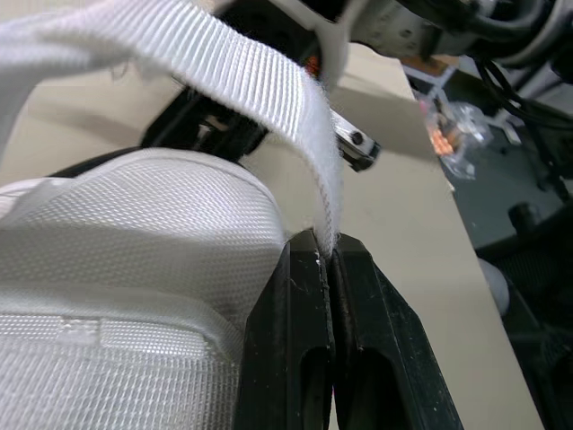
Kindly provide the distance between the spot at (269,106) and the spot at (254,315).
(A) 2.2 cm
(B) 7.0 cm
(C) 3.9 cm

(C) 3.9 cm

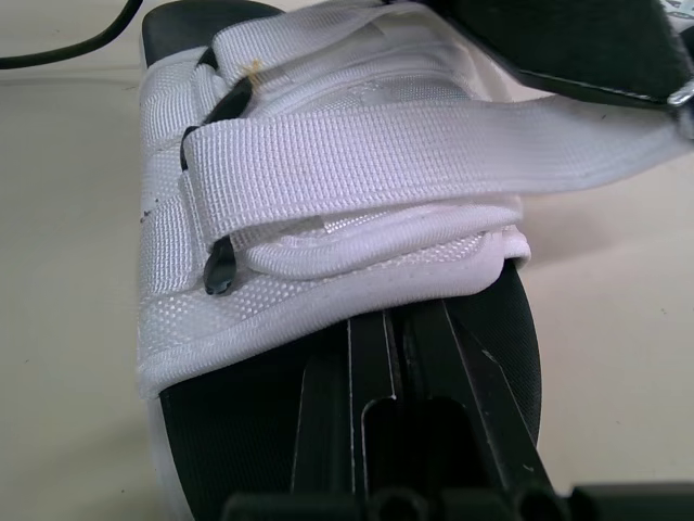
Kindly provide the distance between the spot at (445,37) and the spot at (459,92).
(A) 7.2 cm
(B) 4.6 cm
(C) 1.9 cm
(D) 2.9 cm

(C) 1.9 cm

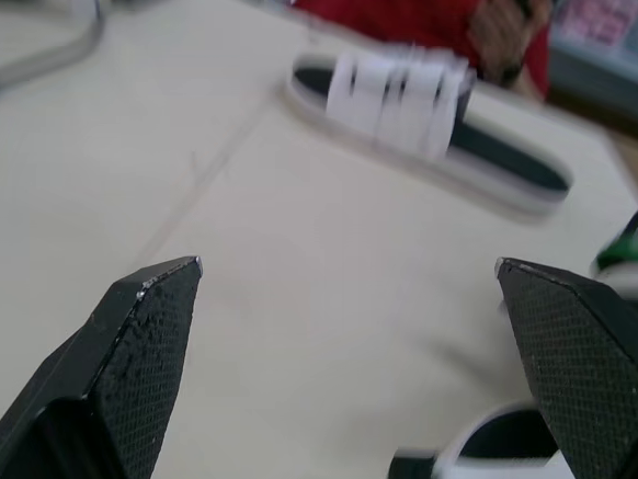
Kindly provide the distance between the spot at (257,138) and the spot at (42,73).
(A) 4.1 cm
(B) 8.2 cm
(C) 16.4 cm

(C) 16.4 cm

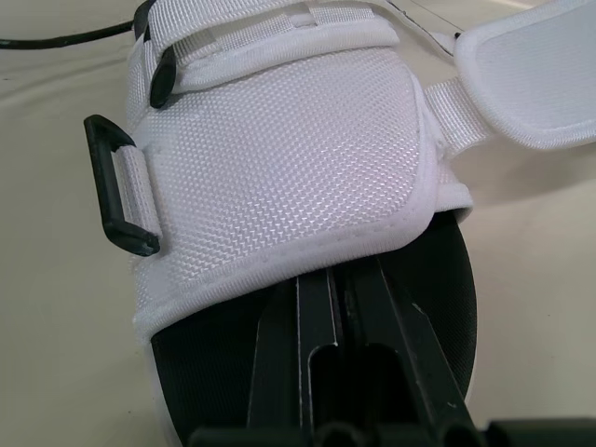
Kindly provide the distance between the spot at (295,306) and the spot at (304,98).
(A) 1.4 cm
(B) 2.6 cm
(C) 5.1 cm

(C) 5.1 cm

